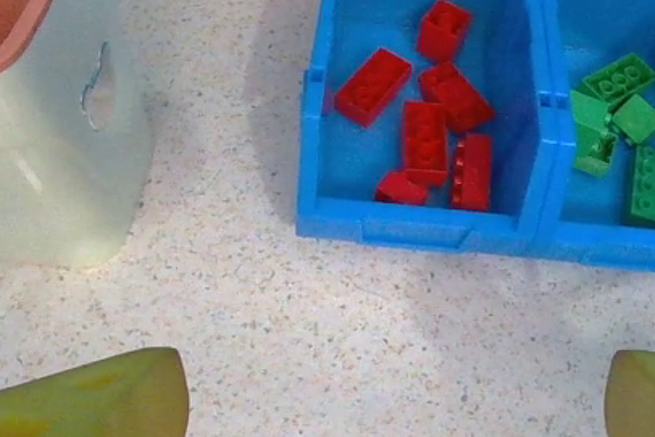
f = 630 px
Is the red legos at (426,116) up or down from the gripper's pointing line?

Down

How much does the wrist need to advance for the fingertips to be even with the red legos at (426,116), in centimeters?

Around 37.5 cm

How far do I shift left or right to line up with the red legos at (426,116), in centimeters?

Right by 2.3 cm

